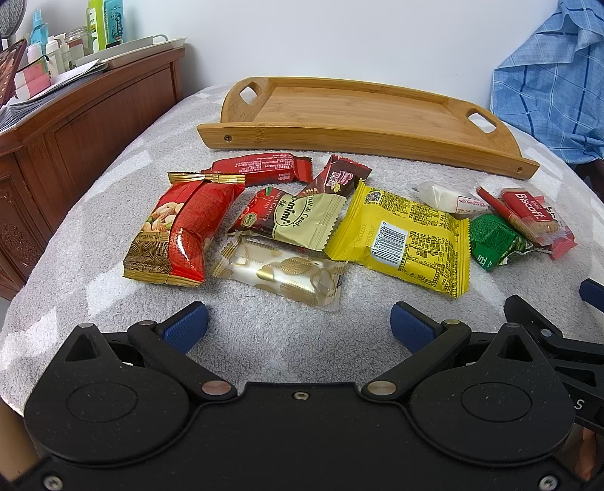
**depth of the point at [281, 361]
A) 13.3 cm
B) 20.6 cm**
A

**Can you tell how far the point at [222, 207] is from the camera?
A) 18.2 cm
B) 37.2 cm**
A

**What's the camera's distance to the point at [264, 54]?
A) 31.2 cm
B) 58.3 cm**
B

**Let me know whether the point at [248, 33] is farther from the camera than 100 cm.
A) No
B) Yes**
A

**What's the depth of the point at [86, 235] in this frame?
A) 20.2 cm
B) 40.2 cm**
A

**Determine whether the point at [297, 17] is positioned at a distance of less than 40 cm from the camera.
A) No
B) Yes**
A

